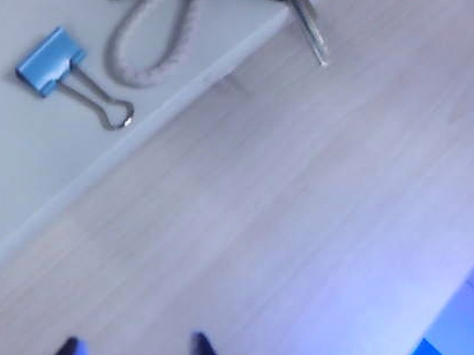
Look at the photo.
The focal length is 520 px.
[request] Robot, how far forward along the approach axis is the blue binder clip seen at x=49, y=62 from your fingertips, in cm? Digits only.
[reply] 13.4
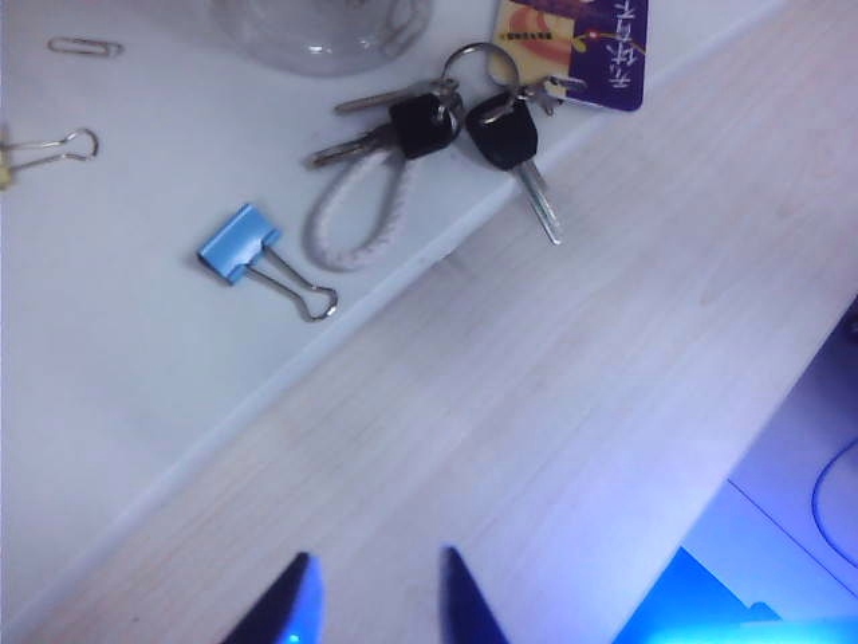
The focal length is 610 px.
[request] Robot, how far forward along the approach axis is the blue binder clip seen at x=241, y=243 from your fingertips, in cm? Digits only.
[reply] 13.2
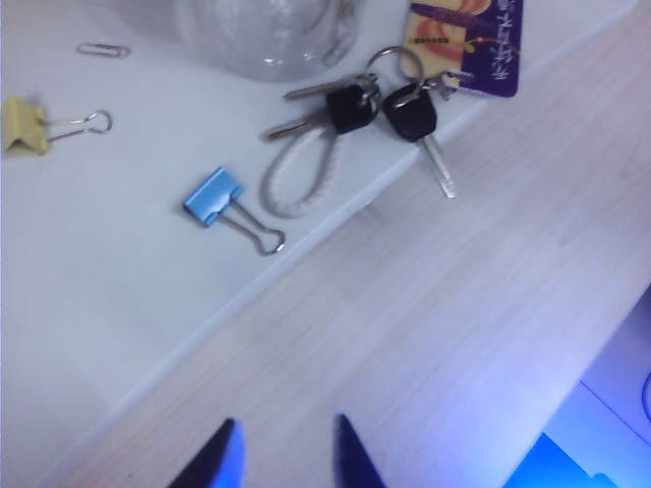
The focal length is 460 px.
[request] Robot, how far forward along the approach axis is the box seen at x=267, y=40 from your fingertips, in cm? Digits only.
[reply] 21.6
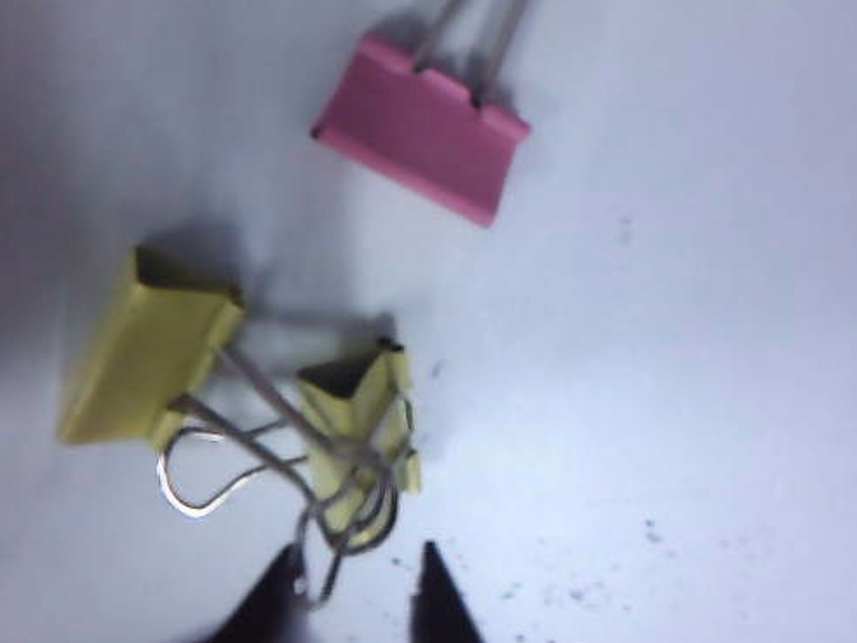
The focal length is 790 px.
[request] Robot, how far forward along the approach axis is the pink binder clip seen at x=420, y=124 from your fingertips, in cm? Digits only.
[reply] 3.3
